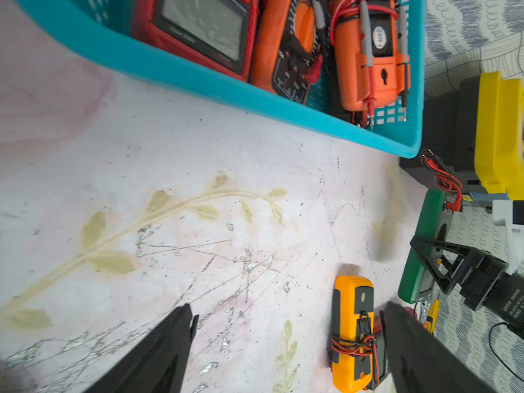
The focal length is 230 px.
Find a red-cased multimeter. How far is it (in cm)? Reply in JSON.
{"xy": [202, 28], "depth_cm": 16.0}
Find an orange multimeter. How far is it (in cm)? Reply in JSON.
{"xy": [287, 47], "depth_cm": 20.9}
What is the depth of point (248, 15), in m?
0.185
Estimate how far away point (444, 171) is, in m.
0.404
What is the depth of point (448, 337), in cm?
64.9
